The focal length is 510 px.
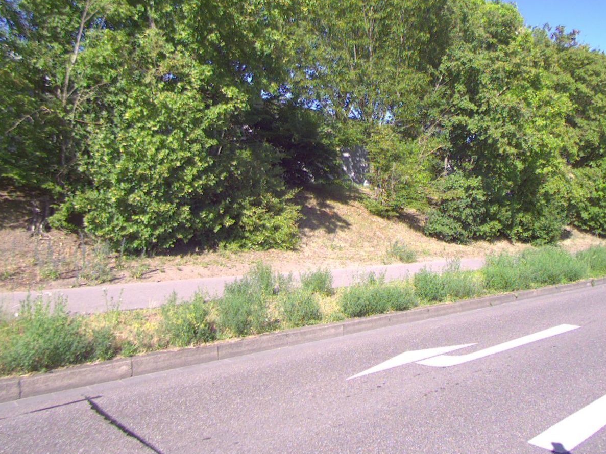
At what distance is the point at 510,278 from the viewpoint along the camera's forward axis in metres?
10.2

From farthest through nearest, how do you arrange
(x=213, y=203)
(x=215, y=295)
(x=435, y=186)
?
(x=435, y=186)
(x=213, y=203)
(x=215, y=295)

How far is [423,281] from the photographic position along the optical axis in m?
8.64

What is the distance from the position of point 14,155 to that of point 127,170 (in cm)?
255

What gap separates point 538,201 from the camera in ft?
69.7

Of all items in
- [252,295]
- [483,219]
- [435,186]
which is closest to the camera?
[252,295]

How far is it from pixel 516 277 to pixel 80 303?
8163mm

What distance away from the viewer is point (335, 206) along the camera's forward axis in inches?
701

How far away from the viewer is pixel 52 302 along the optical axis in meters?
6.60

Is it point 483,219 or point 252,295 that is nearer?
point 252,295

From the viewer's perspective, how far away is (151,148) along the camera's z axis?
32.0 ft

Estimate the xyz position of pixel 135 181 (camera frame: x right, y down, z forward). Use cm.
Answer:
(-343, -90, 1026)

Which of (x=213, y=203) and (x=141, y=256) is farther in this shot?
(x=213, y=203)

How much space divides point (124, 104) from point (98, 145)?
3.99ft

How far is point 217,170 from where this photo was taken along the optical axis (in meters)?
11.2

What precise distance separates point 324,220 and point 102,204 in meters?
7.59

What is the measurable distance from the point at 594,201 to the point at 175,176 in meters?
25.1

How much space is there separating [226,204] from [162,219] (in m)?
2.24

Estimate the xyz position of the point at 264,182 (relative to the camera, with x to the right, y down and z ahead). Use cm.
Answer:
(-104, -113, 1341)

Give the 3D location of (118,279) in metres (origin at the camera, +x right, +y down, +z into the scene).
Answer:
(-3.38, 0.93, 9.21)

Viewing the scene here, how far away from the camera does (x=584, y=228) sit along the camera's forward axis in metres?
28.9

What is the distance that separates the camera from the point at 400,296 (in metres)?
7.90

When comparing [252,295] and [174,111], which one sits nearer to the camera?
[252,295]
